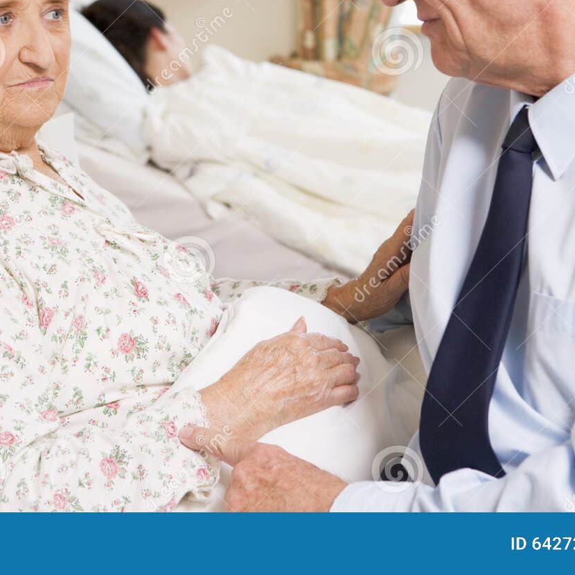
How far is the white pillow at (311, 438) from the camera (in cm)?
128.3
